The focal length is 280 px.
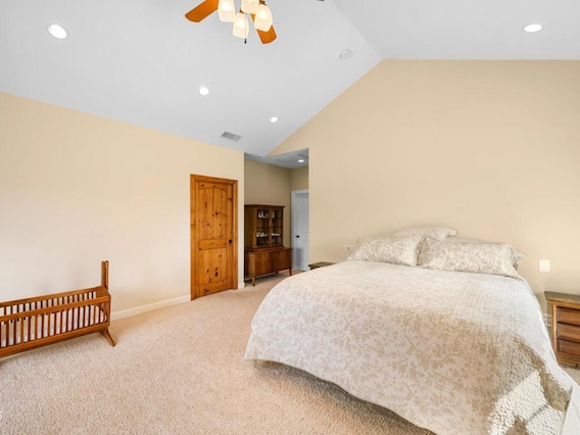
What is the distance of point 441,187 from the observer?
3.43 meters

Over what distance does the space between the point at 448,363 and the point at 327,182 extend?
10.6 ft

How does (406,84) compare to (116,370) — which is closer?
(116,370)

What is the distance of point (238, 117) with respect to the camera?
3.98 metres

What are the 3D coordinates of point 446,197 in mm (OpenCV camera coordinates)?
(1907, -242, 3390)

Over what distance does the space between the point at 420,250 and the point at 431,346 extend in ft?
5.78

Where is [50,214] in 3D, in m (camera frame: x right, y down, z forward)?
(-2.52, -0.03, 2.85)

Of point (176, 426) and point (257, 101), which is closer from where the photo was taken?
point (176, 426)

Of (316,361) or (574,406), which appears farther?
(316,361)

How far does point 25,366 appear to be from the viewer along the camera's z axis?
2.27 m

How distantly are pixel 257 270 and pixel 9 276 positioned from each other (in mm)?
3294

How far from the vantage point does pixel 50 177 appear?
2.86 meters

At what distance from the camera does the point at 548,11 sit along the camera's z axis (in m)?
2.16

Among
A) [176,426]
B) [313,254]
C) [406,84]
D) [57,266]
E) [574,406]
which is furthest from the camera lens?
[313,254]

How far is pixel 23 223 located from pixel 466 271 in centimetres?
435

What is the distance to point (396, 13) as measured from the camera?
2675 millimetres

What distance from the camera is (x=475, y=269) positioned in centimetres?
263

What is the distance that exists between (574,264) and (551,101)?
5.39ft

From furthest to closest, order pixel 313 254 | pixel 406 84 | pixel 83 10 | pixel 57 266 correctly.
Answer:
1. pixel 313 254
2. pixel 406 84
3. pixel 57 266
4. pixel 83 10

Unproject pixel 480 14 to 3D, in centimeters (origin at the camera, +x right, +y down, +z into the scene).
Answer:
(164, -175, 241)

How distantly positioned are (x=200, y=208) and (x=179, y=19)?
253 centimetres

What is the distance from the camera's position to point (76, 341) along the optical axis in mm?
2748

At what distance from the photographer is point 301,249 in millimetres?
6455
